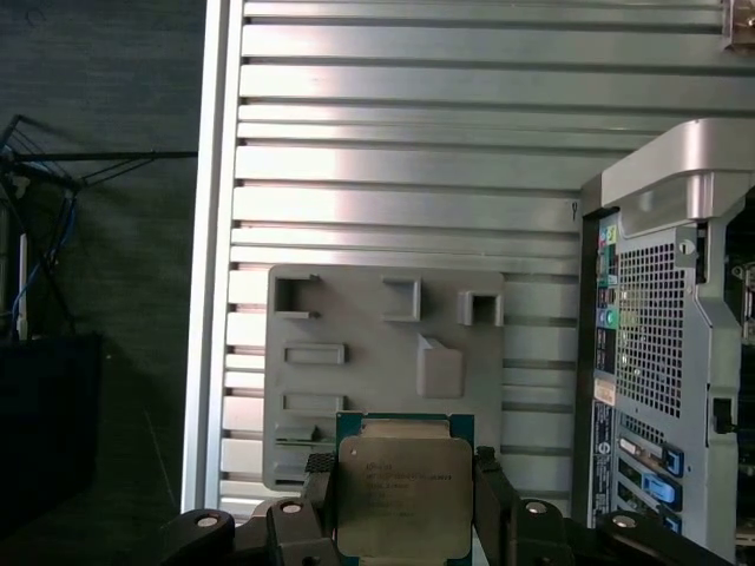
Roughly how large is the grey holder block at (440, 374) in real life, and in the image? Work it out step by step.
Physical span: about 3.3 cm
Opposite edges: (440, 343), (440, 397)
Apparent span = 397 - 343 = 54 px
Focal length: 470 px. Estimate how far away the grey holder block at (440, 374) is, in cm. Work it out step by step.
Distance from the camera = focal length * physical span / apparent span = 470 * 3.3 / 54 = 28.7 cm
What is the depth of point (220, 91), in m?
0.452
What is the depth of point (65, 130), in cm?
134.2
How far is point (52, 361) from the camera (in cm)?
112.5
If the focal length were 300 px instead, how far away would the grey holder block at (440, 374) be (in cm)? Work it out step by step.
Distance from the camera = focal length * physical span / apparent span = 300 * 3.3 / 54 = 18.3 cm
